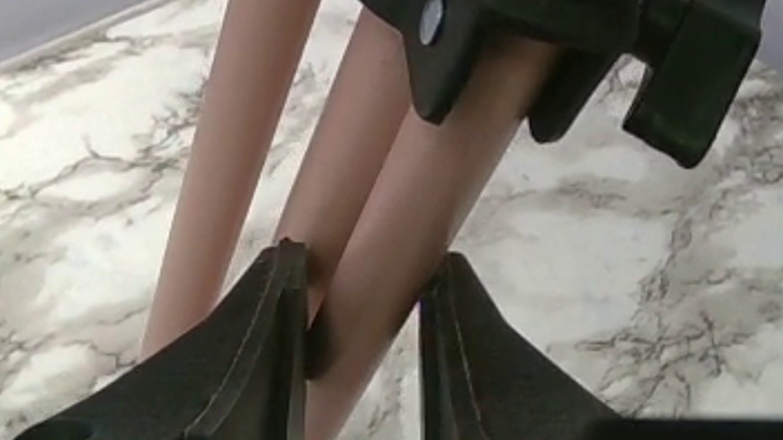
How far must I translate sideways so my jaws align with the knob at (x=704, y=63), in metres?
right: 0.054 m
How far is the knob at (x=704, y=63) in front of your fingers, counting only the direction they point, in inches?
0.8 in
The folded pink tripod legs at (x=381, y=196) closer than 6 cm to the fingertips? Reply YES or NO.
YES
